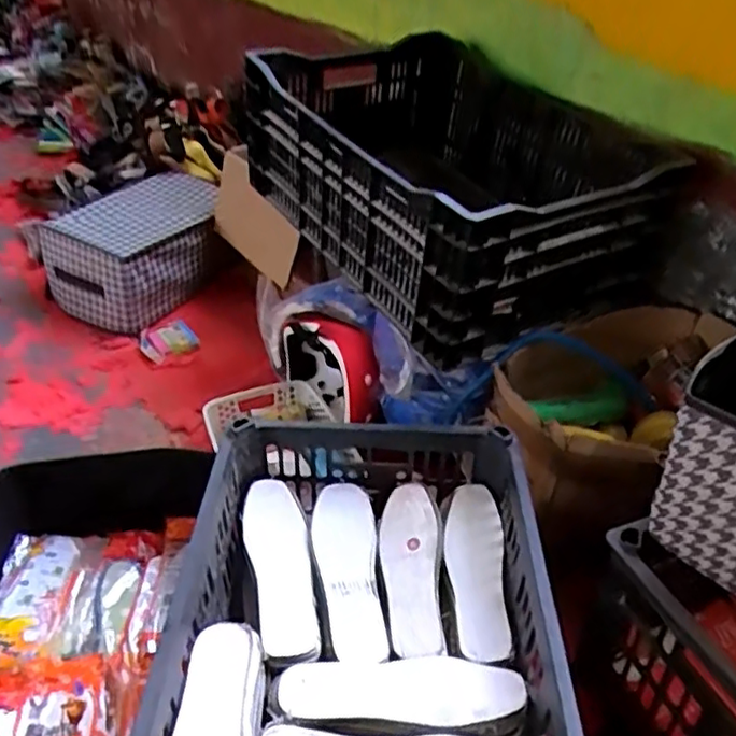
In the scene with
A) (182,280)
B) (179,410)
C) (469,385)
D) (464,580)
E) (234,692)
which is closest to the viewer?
(234,692)

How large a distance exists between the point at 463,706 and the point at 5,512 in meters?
0.637

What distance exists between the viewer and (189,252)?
152.7 cm

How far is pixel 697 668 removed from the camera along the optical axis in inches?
25.24

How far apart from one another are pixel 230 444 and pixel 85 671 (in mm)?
333

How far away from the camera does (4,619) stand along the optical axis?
86.8 cm

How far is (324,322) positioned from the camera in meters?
1.174

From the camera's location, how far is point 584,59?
108.1cm

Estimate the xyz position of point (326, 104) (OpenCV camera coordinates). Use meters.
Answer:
(-0.071, -0.450, 1.194)

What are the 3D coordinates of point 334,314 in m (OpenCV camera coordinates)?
(-0.058, -0.090, 1.186)

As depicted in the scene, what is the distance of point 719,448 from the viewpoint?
1.955ft

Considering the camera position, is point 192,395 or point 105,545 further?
point 192,395

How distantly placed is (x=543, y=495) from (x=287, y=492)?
12.65 inches

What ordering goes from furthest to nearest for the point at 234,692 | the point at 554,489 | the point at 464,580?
1. the point at 554,489
2. the point at 464,580
3. the point at 234,692

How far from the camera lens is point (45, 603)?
89.6 cm

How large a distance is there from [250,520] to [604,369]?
57.0 cm

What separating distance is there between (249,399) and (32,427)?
0.415m

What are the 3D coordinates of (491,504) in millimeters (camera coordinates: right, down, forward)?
(148, 163, 837)

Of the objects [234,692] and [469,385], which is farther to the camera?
[469,385]

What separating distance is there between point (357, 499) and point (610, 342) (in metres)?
0.470

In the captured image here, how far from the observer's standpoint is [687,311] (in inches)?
42.10

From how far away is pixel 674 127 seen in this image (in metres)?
1.031

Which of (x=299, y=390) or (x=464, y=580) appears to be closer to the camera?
(x=464, y=580)
